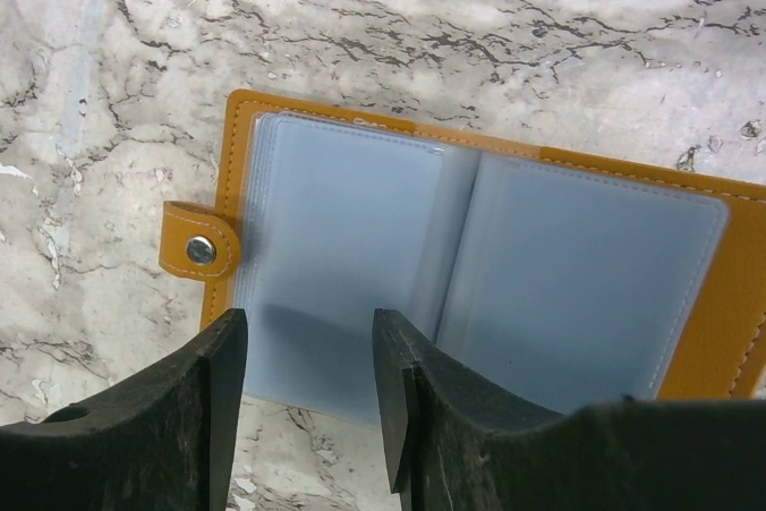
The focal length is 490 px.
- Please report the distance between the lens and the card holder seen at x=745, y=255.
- 13.8 centimetres
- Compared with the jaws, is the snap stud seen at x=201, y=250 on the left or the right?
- left
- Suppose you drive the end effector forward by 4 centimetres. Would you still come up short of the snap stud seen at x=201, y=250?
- no
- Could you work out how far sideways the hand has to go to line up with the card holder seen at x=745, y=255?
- right by 12.4 centimetres
